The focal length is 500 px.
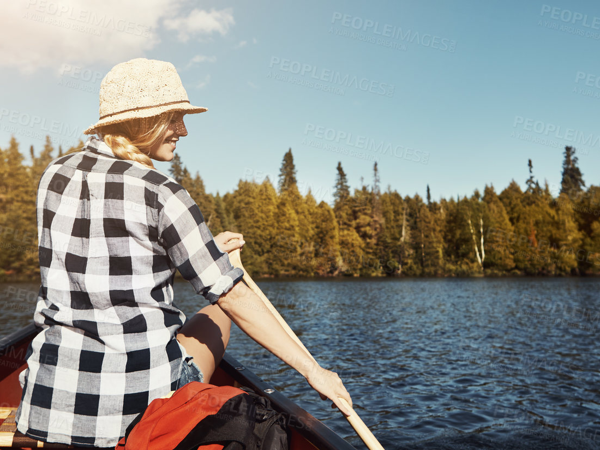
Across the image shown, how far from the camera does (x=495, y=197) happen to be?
226ft

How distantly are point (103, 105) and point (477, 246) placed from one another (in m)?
66.4

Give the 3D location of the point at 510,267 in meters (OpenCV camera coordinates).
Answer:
(26.19, 5.15, 61.88)

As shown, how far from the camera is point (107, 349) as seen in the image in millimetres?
1826

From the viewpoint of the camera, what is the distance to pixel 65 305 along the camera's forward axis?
5.97 feet

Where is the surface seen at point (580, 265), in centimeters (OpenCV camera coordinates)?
(3414, 493, 6039)

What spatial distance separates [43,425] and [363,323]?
54.4 feet

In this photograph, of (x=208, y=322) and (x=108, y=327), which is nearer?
(x=108, y=327)

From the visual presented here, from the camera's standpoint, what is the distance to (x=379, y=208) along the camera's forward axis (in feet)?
213

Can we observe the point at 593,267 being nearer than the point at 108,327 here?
No

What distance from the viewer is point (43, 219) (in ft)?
6.02

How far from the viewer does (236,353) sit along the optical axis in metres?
12.4

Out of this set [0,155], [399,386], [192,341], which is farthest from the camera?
[0,155]

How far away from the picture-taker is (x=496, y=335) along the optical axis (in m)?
15.2

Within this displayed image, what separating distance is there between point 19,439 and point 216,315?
1090 mm

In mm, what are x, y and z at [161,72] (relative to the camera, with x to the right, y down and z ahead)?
(-563, -622, 2020)

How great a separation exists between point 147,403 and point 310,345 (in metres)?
11.5

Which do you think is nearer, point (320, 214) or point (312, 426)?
point (312, 426)

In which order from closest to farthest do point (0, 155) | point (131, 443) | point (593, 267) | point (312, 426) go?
point (131, 443), point (312, 426), point (0, 155), point (593, 267)

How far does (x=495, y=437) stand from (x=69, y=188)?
20.5ft

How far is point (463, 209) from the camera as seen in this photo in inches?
2579

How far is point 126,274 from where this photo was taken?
1784 millimetres

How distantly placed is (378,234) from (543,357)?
51.5m
